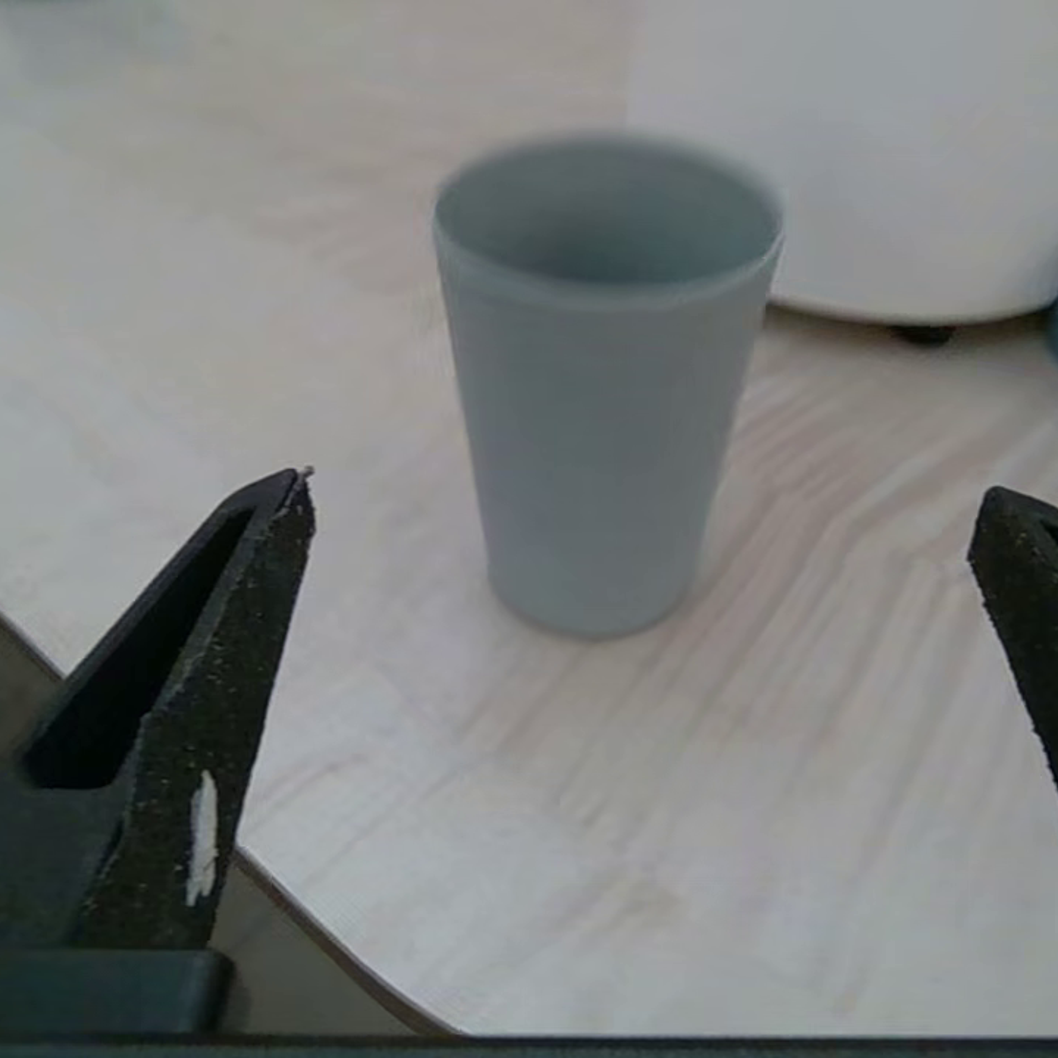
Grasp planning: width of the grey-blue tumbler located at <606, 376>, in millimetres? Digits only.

73

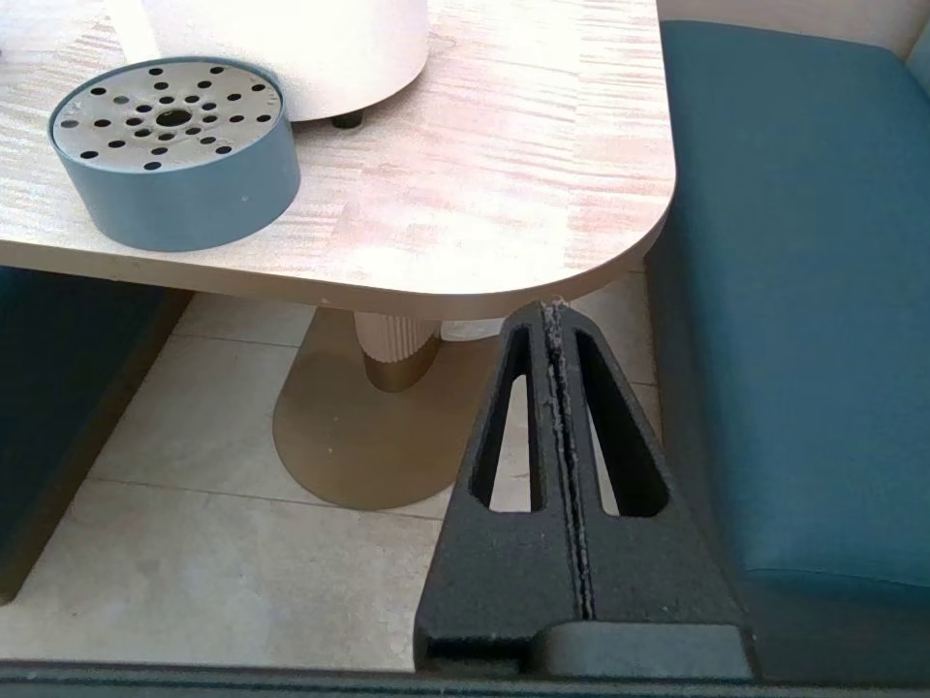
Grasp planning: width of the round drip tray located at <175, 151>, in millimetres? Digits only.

112

